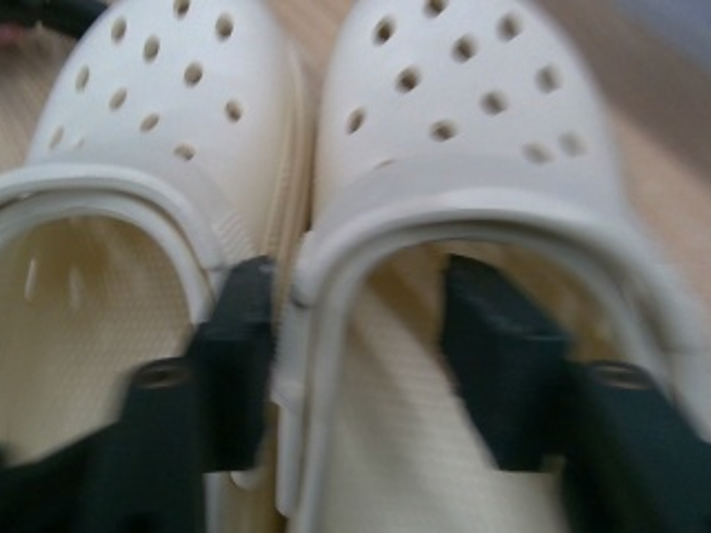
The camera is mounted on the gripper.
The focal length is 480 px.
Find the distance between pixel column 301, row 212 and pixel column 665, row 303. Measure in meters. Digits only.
0.111
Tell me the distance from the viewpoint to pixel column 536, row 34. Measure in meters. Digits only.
0.158
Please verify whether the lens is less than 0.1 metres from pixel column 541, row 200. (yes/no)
yes
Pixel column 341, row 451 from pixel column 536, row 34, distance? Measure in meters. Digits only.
0.155
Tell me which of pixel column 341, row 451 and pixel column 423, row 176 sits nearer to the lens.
pixel column 423, row 176
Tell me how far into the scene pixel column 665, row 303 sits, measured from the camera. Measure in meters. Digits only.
0.096
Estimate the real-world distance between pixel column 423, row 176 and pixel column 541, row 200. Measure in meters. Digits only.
0.018
